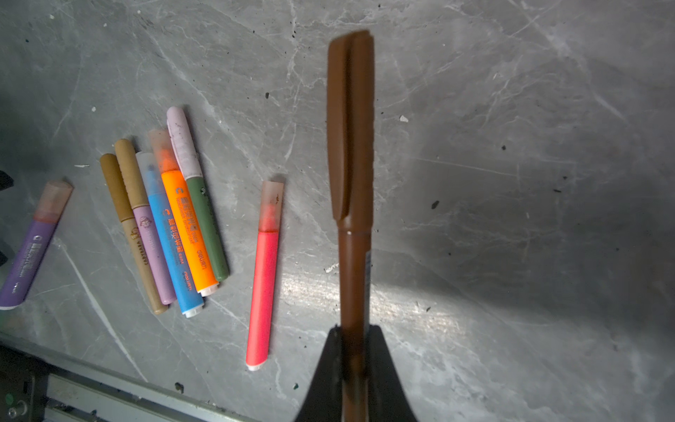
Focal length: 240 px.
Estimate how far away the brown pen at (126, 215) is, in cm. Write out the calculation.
Real size ≈ 13.7 cm
Opposite edges: (105, 154), (160, 313)
Apparent size = √((160 − 105)² + (313 − 154)²) = 168 px
Depth = focal length × real size / apparent size = 240 × 13.7 / 168 = 19.6 cm
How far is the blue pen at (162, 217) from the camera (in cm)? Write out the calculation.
Real size ≈ 13.3 cm
Opposite edges: (141, 152), (195, 314)
Apparent size = √((195 − 141)² + (314 − 152)²) = 171 px
Depth = focal length × real size / apparent size = 240 × 13.3 / 171 = 18.7 cm
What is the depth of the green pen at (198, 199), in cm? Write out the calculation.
Real size ≈ 13.7 cm
Opposite edges: (171, 107), (223, 279)
Apparent size = √((223 − 171)² + (279 − 107)²) = 180 px
Depth = focal length × real size / apparent size = 240 × 13.7 / 180 = 18.3 cm
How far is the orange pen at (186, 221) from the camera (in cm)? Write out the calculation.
Real size ≈ 13.3 cm
Opposite edges: (156, 129), (210, 294)
Apparent size = √((210 − 156)² + (294 − 129)²) = 174 px
Depth = focal length × real size / apparent size = 240 × 13.3 / 174 = 18.3 cm
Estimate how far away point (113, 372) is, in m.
0.22
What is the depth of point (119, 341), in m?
0.22
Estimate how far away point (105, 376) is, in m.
0.22
